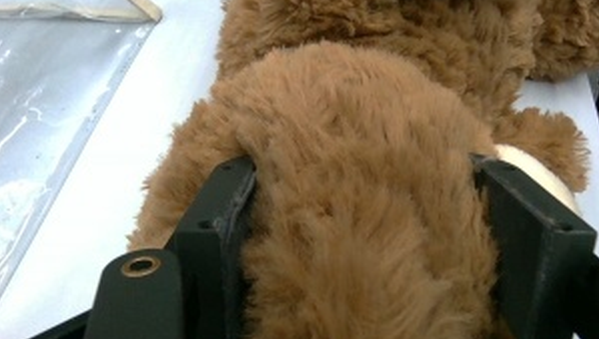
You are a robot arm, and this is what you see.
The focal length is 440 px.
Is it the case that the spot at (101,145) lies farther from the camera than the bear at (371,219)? yes
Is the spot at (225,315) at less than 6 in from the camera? yes
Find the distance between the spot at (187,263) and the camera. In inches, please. 2.9 in
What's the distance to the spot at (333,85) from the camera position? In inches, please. 4.0 in
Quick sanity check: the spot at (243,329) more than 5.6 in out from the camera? no
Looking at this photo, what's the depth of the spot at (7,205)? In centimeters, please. 24.1 cm
